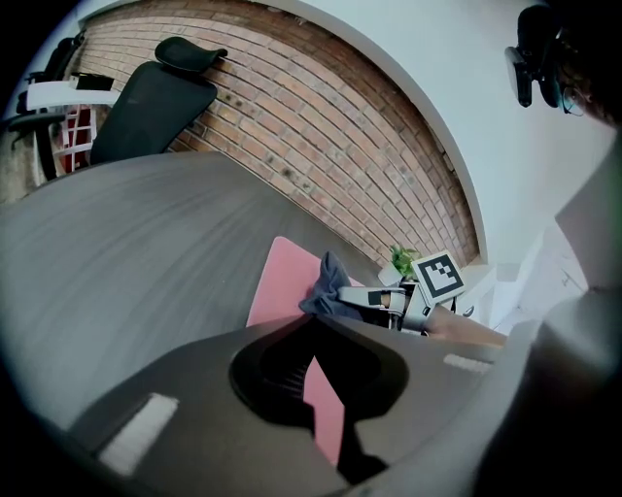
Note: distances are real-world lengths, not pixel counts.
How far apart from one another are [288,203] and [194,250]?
0.441 m

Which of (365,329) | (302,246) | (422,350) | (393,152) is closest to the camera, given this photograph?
(422,350)

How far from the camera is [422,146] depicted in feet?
1.647

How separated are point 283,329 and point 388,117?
30.00 inches

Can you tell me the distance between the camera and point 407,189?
2.013 feet

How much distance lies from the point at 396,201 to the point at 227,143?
80.2cm

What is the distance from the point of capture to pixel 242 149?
506mm

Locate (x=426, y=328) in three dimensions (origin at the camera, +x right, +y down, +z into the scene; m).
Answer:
(0.149, 0.110, 0.148)

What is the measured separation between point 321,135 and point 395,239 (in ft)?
2.097

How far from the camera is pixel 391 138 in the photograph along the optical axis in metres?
0.497

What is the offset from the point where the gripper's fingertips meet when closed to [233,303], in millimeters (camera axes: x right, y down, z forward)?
(-109, 22, 58)

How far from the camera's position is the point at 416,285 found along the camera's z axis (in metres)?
0.168

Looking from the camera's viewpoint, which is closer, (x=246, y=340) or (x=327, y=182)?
(x=246, y=340)

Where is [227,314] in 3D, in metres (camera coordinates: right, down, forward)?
(-0.102, 0.085, 0.152)

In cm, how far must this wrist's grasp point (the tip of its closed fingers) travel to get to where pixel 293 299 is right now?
14.1

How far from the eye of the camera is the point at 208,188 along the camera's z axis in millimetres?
288

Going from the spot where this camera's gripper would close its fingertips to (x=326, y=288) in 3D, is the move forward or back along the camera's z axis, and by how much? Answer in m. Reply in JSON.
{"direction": "forward", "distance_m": 0.131}

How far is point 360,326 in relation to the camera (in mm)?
79

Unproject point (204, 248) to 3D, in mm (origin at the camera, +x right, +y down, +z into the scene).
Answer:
(-161, 6, 189)

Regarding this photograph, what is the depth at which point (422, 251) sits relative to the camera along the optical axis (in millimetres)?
809

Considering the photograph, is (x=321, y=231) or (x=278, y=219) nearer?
(x=278, y=219)

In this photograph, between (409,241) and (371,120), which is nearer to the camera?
(371,120)

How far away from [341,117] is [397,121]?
9.57 inches

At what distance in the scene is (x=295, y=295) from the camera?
0.249 metres

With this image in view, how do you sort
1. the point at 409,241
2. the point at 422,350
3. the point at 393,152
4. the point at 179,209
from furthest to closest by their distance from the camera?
the point at 409,241 > the point at 393,152 > the point at 179,209 > the point at 422,350

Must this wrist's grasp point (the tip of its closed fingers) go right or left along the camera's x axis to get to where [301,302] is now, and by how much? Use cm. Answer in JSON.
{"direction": "left", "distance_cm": 2.7}

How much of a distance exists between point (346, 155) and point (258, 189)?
1.241ft
